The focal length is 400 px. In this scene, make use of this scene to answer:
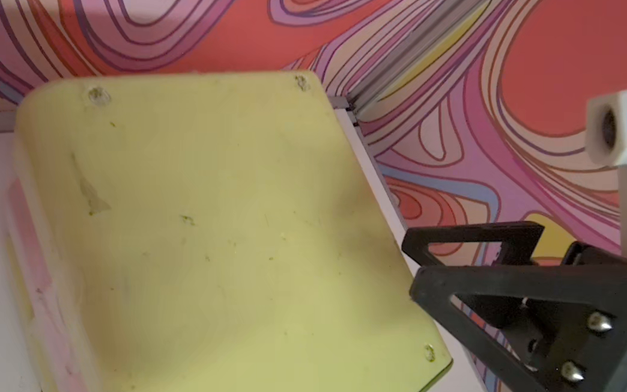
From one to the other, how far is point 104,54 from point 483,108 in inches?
20.99

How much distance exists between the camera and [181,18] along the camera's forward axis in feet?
1.37

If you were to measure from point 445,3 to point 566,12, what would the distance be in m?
0.14

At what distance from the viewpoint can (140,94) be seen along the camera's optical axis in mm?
181

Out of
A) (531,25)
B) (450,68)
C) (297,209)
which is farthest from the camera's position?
(450,68)

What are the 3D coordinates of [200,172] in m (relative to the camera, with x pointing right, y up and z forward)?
(-0.054, 0.011, 0.188)

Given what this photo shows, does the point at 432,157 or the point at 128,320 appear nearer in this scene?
the point at 128,320

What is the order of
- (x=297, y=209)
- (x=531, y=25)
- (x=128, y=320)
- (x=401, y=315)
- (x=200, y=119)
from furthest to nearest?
1. (x=531, y=25)
2. (x=401, y=315)
3. (x=297, y=209)
4. (x=200, y=119)
5. (x=128, y=320)

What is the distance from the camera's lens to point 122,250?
0.486ft

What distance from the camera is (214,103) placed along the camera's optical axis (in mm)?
210

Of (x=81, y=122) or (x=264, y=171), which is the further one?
(x=264, y=171)

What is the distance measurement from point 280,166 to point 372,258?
74 mm

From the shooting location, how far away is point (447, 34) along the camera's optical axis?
0.69 meters

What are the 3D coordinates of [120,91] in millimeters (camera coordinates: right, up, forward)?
(-89, 45, 174)

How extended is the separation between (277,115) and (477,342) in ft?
0.48

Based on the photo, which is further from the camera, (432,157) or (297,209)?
(432,157)

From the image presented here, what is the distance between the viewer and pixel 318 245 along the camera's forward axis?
0.723ft

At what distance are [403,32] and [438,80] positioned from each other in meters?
0.09

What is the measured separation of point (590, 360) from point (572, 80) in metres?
0.50

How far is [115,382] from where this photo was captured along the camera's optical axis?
13.1 centimetres

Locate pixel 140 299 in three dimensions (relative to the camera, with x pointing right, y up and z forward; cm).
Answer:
(-6.8, -3.8, 14.6)

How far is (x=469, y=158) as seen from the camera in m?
0.70

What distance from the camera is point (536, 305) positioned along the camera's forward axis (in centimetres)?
23.1
